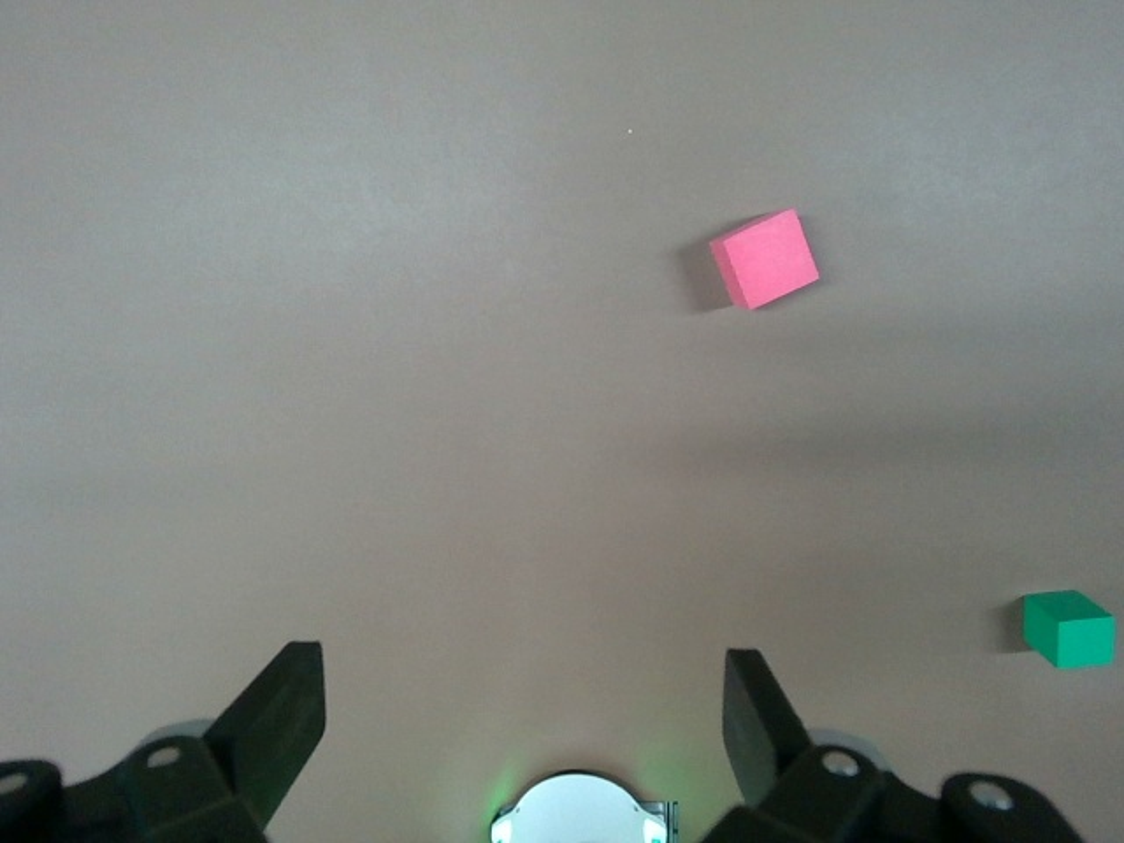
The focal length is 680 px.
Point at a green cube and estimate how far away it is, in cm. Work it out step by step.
Pixel: (1066, 627)
Endpoints: (1069, 590), (1069, 668)
Size in the image = 668 - 590 = 78 px
Physical size ≈ 7.3 cm
Distance = focal length · physical size / size in the image = 680 · 7.3 / 78 = 63.6 cm
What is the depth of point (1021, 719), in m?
0.692
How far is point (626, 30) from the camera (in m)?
0.544
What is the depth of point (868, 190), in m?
0.569
